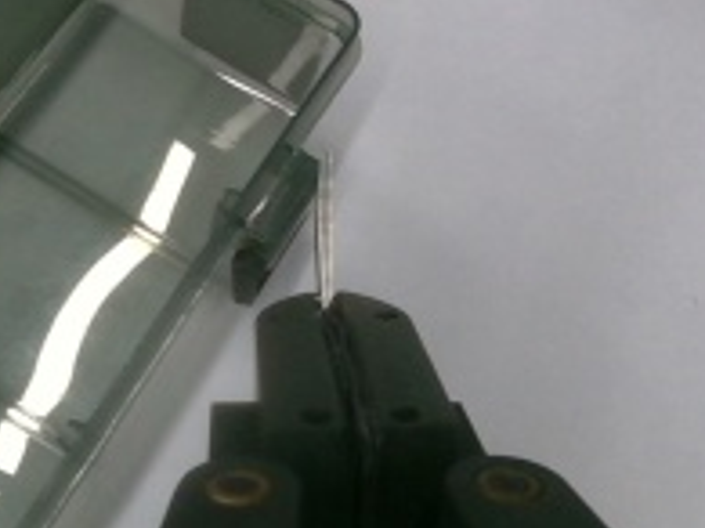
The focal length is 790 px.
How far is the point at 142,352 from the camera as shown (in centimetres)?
16.6

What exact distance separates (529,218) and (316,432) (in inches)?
5.51

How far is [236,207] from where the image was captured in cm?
14.1

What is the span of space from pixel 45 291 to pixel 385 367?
0.105m

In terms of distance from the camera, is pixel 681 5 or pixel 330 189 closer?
pixel 330 189

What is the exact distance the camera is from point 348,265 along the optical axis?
0.620 feet

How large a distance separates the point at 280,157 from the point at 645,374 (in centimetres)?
11.2

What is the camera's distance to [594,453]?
192 mm

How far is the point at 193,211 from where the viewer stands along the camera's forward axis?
182 millimetres

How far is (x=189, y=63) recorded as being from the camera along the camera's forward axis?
19.3 centimetres

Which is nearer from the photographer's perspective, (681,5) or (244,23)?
(244,23)

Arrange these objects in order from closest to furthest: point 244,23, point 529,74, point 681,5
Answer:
point 244,23 < point 529,74 < point 681,5

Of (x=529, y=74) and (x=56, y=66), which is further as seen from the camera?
(x=529, y=74)

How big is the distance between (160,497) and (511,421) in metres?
0.083

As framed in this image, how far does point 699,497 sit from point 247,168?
13.4 cm

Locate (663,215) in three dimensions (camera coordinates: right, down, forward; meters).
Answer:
(0.080, -0.012, 0.219)

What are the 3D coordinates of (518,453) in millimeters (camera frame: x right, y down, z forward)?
(38, 44, 186)

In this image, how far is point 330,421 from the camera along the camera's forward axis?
0.263 feet

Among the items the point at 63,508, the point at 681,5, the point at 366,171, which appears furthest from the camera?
the point at 681,5

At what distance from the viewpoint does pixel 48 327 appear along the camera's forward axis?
0.163 m

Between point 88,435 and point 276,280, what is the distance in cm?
5.5

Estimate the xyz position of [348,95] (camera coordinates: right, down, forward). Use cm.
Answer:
(-0.2, -4.2, 20.3)

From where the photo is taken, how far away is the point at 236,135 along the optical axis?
0.625 feet
